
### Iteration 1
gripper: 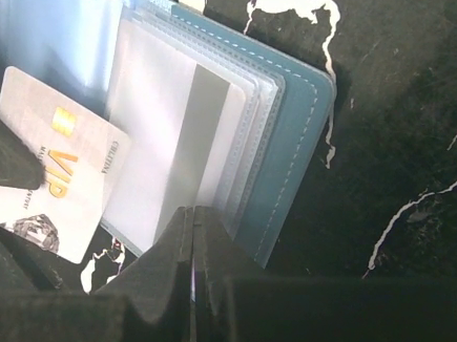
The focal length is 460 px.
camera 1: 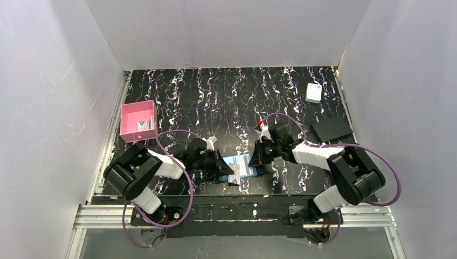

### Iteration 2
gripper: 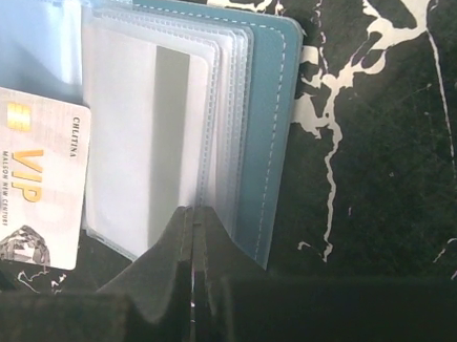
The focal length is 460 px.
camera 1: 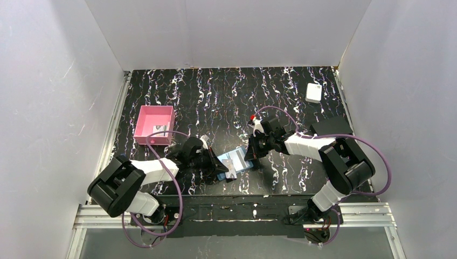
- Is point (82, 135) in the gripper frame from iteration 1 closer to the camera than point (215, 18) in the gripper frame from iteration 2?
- No
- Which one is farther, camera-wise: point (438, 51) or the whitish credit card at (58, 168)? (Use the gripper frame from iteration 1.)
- The whitish credit card at (58, 168)
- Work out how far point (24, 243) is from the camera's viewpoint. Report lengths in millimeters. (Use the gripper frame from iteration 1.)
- Approx. 261 millimeters
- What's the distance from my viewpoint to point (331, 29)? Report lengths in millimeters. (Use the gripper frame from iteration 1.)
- Approx. 119 millimeters
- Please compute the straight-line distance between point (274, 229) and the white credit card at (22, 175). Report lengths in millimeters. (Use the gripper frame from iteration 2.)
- Approx. 102 millimeters
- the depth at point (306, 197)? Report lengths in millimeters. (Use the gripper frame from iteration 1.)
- Approx. 139 millimeters
